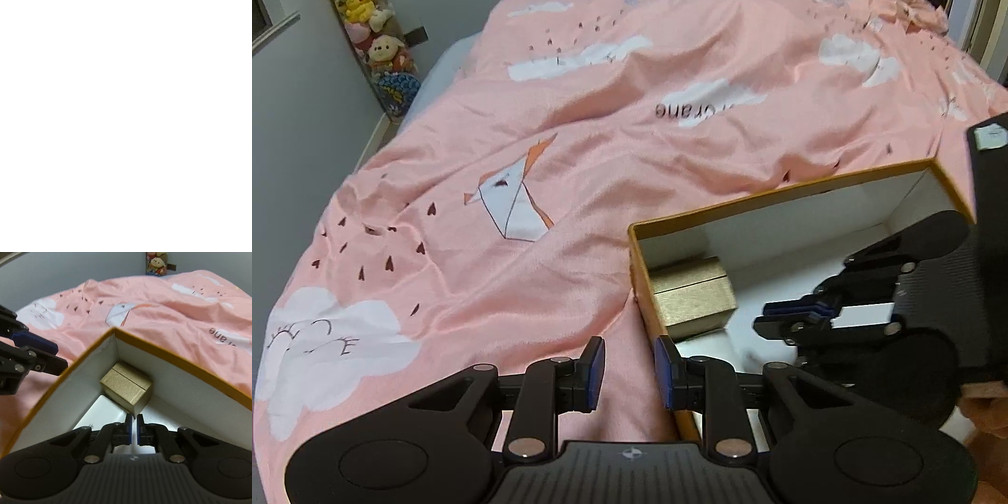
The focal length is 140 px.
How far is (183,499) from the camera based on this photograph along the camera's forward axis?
31 mm

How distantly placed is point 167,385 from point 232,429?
0.113 metres

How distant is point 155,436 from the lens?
8.5 centimetres

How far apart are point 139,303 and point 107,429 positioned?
29.7 cm

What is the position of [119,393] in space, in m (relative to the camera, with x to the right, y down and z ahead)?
(-0.008, 0.019, 0.181)

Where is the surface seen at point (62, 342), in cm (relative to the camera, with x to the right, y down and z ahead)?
(-11.4, -6.3, 23.6)

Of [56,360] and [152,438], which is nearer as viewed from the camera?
[152,438]

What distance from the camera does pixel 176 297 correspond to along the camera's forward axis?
0.324 metres

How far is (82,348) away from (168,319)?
19.2 centimetres

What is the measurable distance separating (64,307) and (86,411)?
311 millimetres

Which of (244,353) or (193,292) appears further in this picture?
(193,292)

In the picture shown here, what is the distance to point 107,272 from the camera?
1.215 metres

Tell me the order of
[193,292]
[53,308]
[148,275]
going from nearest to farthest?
[53,308], [193,292], [148,275]

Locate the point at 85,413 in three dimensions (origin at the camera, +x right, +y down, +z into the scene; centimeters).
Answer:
(-5.9, 5.1, 20.0)

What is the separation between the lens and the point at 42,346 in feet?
0.417

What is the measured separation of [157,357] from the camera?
14.9cm

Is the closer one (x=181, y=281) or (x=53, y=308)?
(x=53, y=308)

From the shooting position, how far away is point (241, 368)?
21.5cm

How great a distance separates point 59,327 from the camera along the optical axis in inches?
12.05

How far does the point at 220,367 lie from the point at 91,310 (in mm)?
322

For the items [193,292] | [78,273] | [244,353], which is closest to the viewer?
[244,353]

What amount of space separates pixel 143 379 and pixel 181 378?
53mm

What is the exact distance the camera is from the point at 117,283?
1.282 feet
